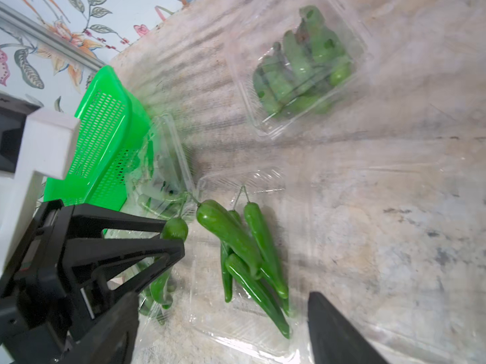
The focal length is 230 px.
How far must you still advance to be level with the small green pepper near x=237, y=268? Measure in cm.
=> 12.5 cm
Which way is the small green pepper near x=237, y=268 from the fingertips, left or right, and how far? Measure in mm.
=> 16 mm right
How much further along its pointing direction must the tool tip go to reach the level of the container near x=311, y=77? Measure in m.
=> 0.207 m
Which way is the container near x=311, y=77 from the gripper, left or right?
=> right
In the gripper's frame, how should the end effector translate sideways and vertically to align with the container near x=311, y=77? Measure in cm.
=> 9.6 cm right, 7.3 cm up
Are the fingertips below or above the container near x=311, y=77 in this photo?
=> below
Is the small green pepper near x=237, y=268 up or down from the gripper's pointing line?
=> down
